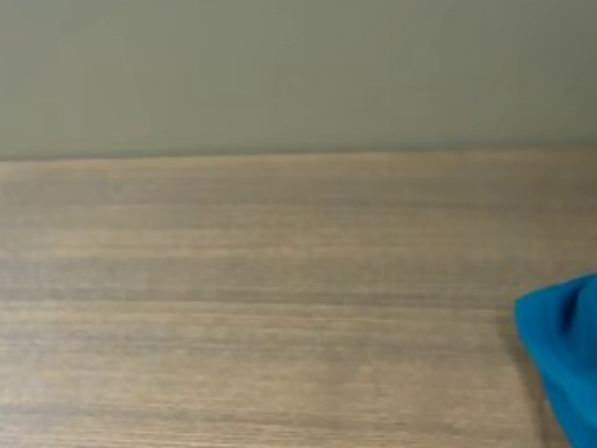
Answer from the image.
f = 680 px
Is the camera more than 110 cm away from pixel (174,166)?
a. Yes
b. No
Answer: b
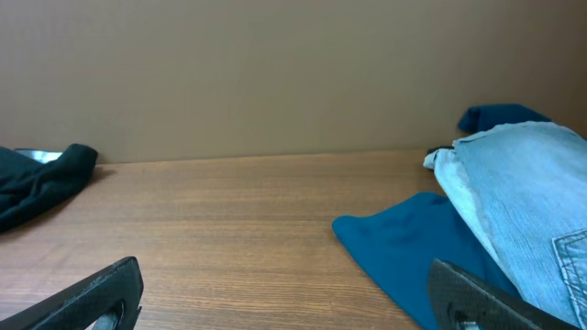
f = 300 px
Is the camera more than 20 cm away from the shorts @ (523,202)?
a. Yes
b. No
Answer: a
